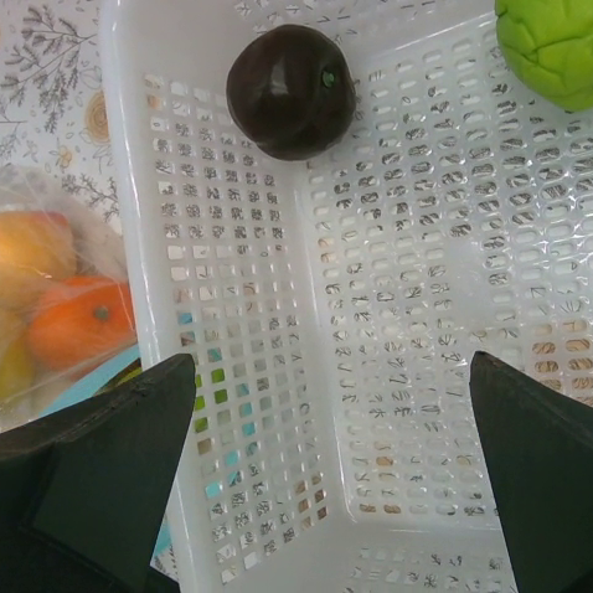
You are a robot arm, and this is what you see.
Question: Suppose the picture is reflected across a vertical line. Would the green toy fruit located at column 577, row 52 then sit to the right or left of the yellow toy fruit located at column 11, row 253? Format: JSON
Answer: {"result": "left"}

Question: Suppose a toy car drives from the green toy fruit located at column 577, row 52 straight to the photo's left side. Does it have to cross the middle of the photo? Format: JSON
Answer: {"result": "yes"}

